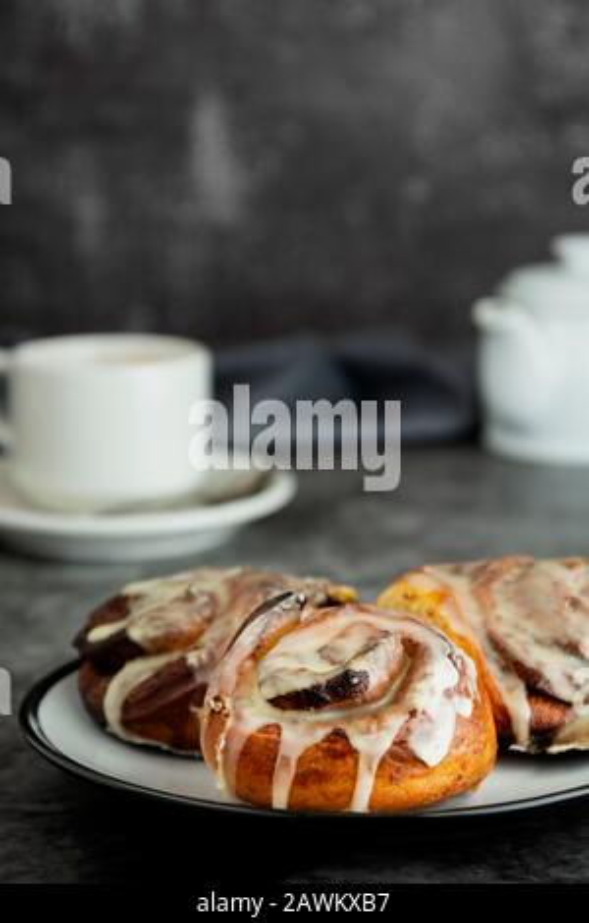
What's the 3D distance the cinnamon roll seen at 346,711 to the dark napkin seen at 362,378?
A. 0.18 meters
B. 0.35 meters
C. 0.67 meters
C
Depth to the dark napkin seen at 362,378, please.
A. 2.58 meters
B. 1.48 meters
B
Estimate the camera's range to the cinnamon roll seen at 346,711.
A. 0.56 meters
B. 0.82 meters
B
